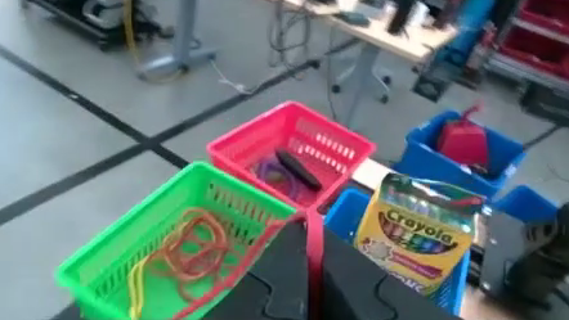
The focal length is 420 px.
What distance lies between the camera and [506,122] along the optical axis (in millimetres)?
3379

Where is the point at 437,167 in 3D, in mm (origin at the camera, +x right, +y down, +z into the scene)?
(683, 36, 1896)

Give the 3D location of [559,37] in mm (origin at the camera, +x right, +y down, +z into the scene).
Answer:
(2276, -1012, 3545)

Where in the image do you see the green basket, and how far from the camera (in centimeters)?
[189, 246], 34.4 centimeters

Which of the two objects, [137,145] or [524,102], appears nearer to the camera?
[137,145]

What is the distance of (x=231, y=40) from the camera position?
3348 millimetres

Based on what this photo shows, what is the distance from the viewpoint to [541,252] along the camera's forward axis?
1.731 feet

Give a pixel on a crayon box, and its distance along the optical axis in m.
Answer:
(413, 231), 0.304 m

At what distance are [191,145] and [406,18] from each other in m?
1.163

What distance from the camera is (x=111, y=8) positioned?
2.631 meters

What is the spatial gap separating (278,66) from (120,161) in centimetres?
160.1

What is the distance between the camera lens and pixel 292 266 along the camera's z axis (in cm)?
7.8

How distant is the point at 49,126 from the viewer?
196.6 cm

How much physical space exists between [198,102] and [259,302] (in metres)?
2.480

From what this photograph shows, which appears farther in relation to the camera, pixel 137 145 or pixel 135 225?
pixel 137 145

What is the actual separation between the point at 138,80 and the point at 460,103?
2494mm

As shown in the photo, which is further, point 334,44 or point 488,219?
point 334,44

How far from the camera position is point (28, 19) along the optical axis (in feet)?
9.197

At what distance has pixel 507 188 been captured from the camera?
2.593 metres

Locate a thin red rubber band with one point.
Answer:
[316,238]
